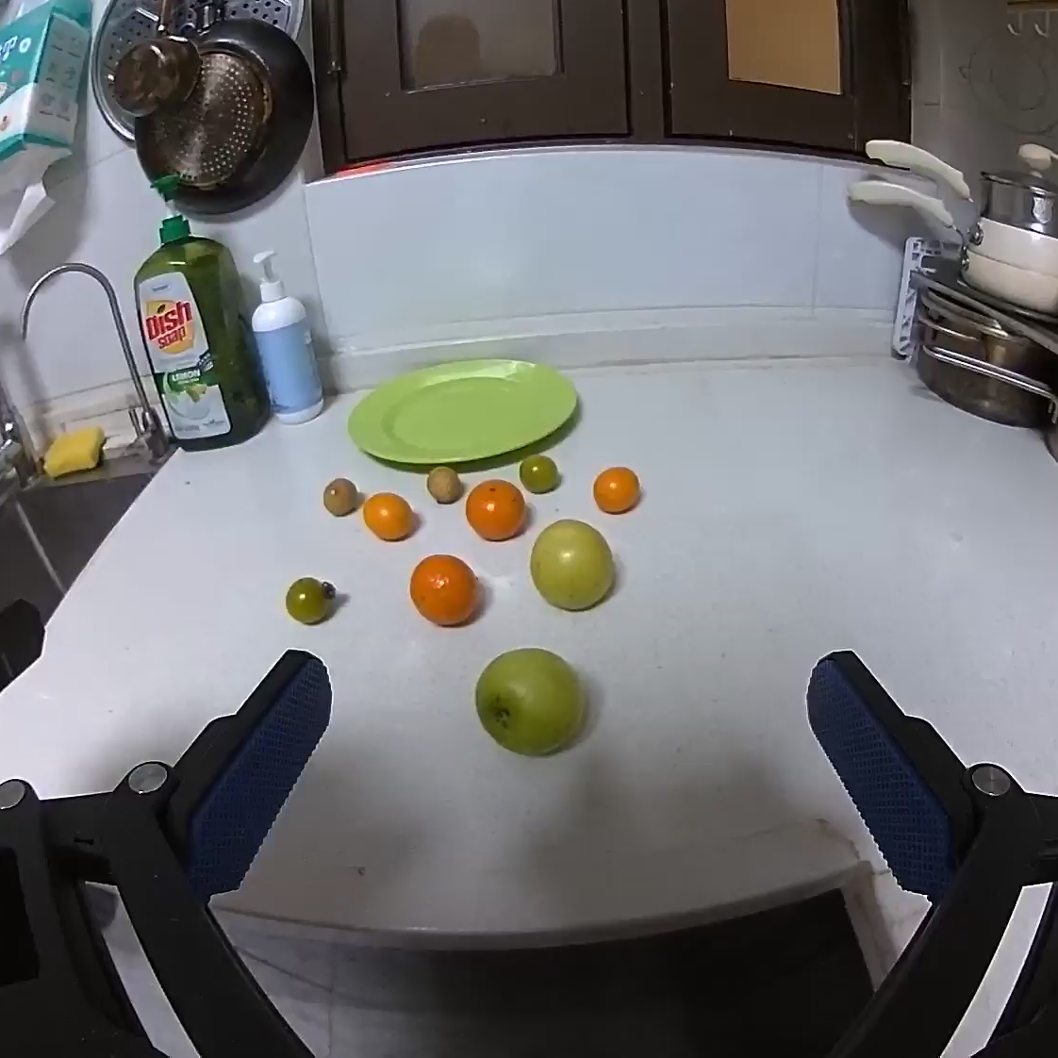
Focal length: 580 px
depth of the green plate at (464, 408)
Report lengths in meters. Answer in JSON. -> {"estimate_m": 0.573}
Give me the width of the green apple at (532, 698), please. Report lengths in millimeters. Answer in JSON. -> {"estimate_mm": 49}
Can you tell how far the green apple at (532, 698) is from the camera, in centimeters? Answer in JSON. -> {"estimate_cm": 23.8}
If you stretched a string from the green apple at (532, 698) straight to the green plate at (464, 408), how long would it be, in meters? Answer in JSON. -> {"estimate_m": 0.384}
